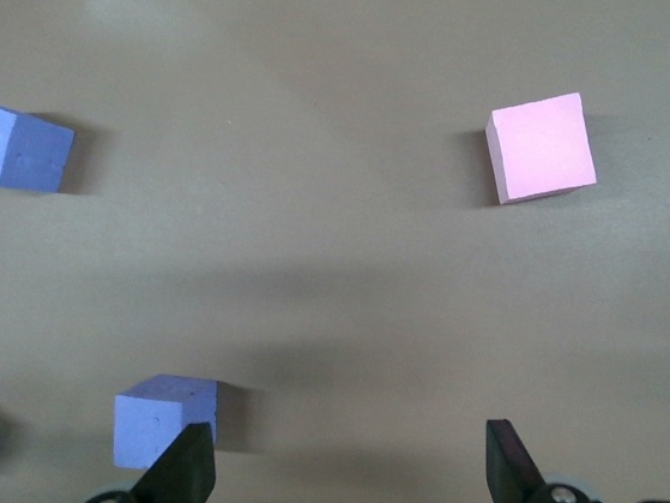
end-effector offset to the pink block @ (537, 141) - Right by 119 mm, then up by 121 mm, then forward by 166 mm
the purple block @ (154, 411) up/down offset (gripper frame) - Down by 84 mm
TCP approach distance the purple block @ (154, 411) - 194 mm
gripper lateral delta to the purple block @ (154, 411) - Left by 167 mm
